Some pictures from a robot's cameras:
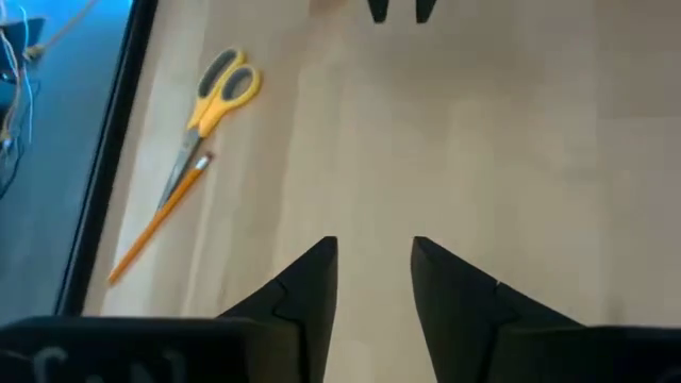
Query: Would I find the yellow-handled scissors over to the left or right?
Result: left
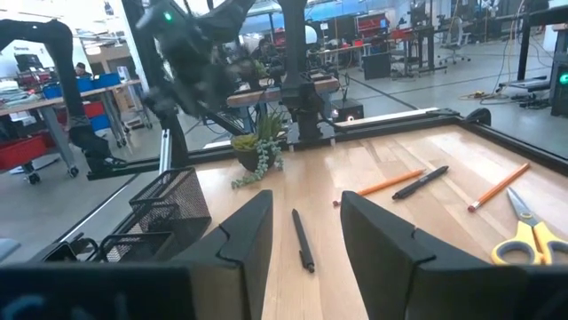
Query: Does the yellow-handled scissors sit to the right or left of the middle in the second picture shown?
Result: right
